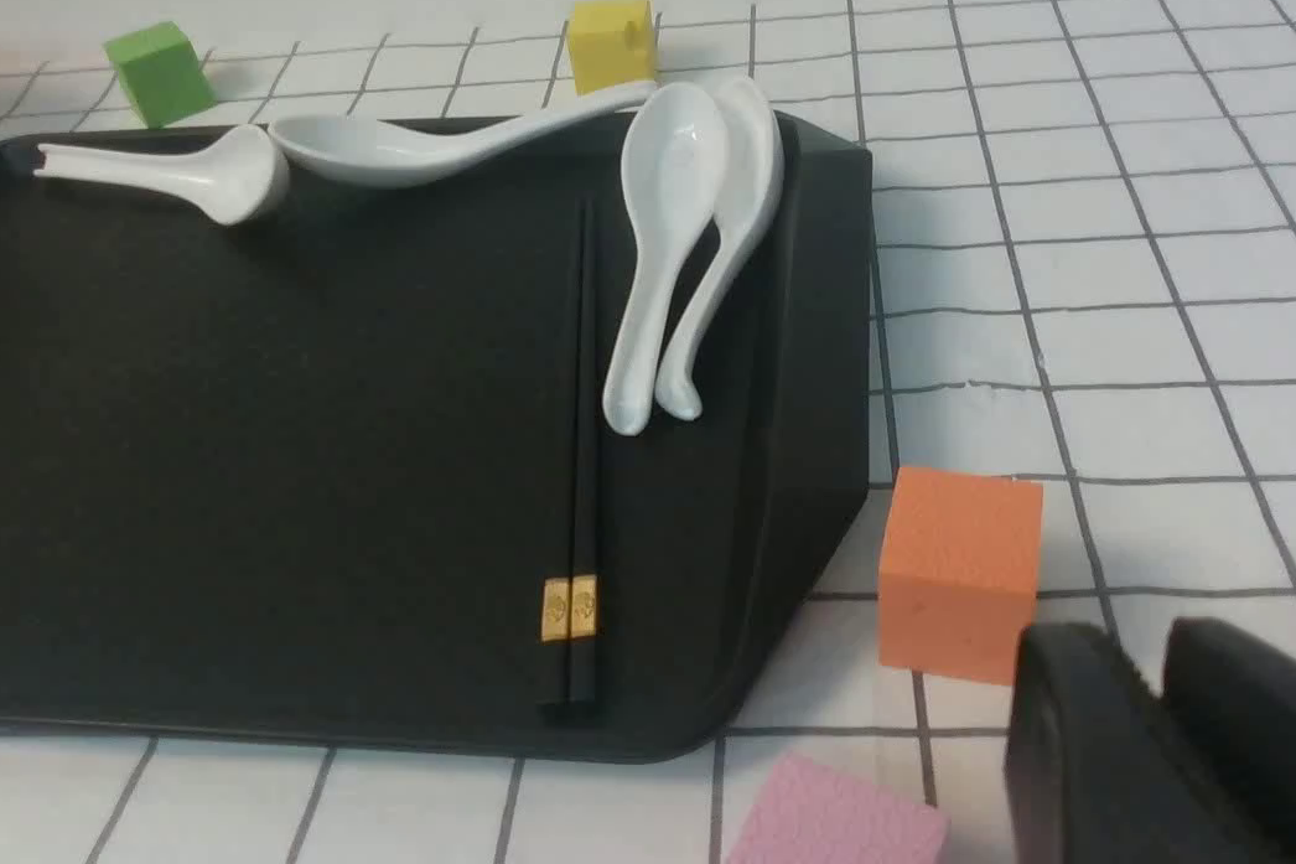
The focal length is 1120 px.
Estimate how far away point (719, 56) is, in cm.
54.6
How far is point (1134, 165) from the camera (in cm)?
44.0
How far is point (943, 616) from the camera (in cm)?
26.7
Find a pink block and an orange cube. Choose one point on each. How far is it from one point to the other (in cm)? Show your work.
Pink block: at (827, 828), depth ≈ 21.8 cm
Orange cube: at (959, 567), depth ≈ 26.1 cm
Offset in the image plane ≈ 5.8 cm
Depth offset = 26.1 - 21.8 = 4.3 cm
Straight-line distance = √(offset in the image plane² + depth offset²) = √(5.8² + 4.3²) = 7.2 cm
